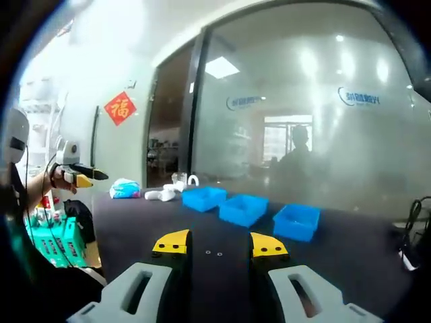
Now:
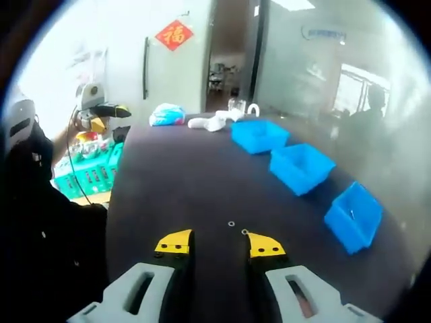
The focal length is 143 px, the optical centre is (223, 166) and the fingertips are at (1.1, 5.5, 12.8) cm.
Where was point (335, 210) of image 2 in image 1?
[279, 222]
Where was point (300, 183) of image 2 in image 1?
[246, 217]
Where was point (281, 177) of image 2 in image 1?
[231, 220]
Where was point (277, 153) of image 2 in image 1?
[223, 205]
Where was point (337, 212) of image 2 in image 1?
[282, 223]
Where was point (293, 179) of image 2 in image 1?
[240, 217]
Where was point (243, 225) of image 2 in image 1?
[217, 251]
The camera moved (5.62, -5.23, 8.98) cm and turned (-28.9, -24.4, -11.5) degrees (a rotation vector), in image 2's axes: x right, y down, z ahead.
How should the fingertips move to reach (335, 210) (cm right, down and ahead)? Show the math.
Same point in image 1: (279, 222)
Lens distortion: noticeable, but triangulation still works here
With the camera's turn undone = (279, 222) rotated by (28.9, 24.4, 11.5) degrees = (350, 170)
Shift in y = 170 − 210 = -40 px
Pixels from centre = 170 − 166 = 4 px
Depth = (focal length × move down − pixels from centre × move ahead) / shift = (143 × (-5.23) − 4 × 8.98) / (-40) = (-747.89 − 35.92) / (-40) = -783.81 / (-40) = 19.6 cm
Right of the camera ≈ 20.7 cm
Down from the camera ≈ 8.2 cm
Offset = (right, down, depth) − fingertips = (20.7, 8.2, 19.6) − (1.1, 5.5, 12.8) = (19.6, 2.7, 6.8) cm
Between the fingers? no
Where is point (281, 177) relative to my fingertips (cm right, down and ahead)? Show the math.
Same point in image 1: (231, 220)
Lens distortion: too large to triangulate
Depth by eye ≈ 30.5 cm
Right of the camera ≈ 13.2 cm
Down from the camera ≈ 2.7 cm
Offset = (right, down, depth) − fingertips = (13.2, 2.7, 30.5) − (1.1, 5.5, 12.8) = (12.1, -2.8, 17.7) cm
Between the fingers? no
